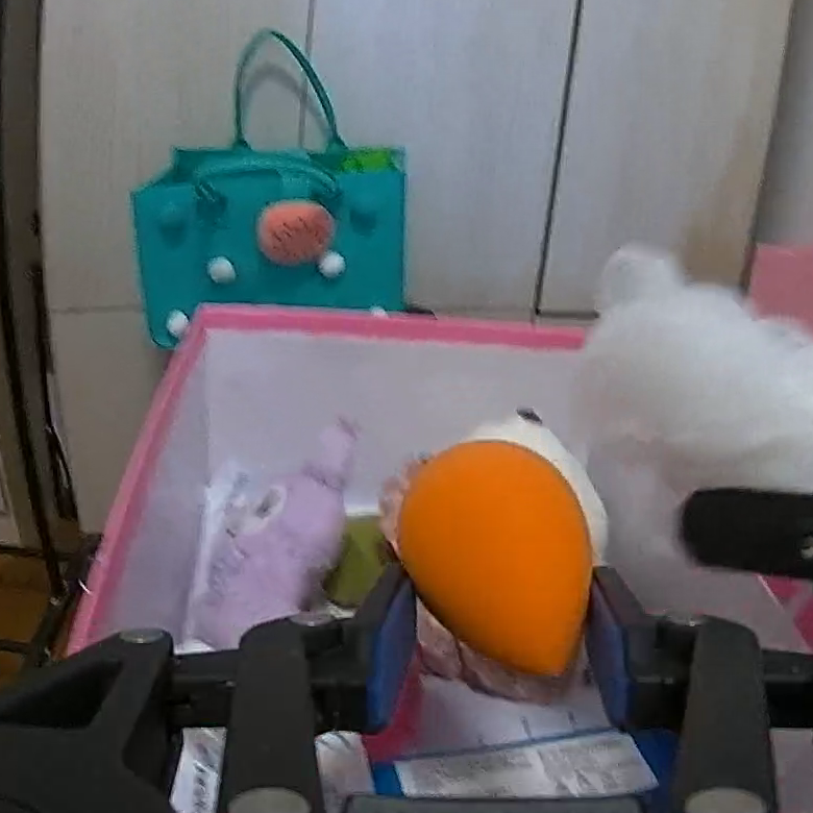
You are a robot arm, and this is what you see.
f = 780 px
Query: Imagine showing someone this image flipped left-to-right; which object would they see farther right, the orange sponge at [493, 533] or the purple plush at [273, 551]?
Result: The purple plush
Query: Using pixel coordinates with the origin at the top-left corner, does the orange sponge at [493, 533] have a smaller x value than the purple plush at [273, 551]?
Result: No
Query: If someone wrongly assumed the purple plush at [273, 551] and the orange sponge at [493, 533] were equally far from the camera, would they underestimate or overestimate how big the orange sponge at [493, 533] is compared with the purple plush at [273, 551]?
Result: Overestimate
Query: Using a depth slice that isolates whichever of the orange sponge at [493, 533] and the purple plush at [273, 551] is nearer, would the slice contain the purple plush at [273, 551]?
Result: No
